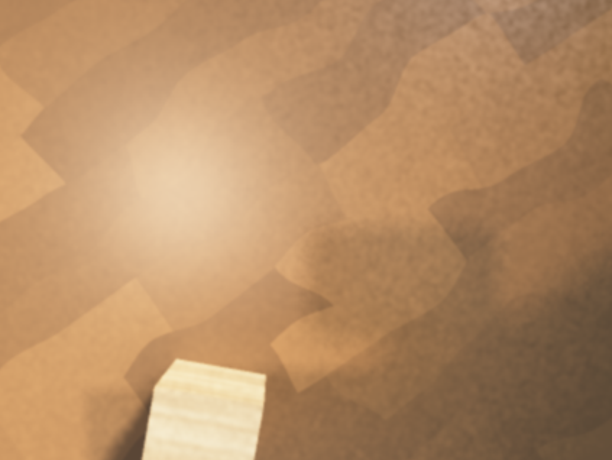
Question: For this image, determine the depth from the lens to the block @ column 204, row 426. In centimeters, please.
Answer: ~16.0cm

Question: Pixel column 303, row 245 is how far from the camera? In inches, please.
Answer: ~7.7in

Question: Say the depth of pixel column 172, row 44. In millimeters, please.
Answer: ~195mm

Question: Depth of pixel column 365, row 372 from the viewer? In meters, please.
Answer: ~0.197m

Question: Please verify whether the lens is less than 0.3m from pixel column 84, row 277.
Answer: Yep

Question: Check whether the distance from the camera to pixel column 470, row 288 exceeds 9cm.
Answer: Yep

